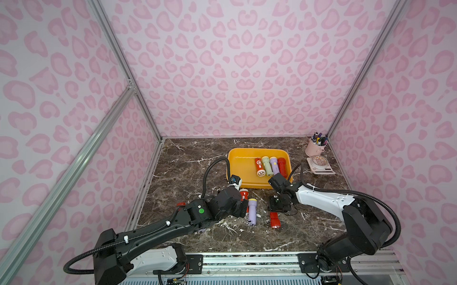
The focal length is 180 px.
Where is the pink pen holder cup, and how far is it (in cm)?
(313, 150), 105.3 cm
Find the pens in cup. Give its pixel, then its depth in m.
(317, 139), 1.021 m
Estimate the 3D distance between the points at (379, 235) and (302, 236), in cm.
42.0
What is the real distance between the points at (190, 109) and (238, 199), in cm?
75.0
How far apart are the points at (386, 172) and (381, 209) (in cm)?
18.3
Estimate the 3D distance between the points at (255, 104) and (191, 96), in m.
0.381
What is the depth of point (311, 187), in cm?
60.6
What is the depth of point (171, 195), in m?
0.960
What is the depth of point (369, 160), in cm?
92.1
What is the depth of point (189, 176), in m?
1.036
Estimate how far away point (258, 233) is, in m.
0.834
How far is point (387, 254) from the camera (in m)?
0.785
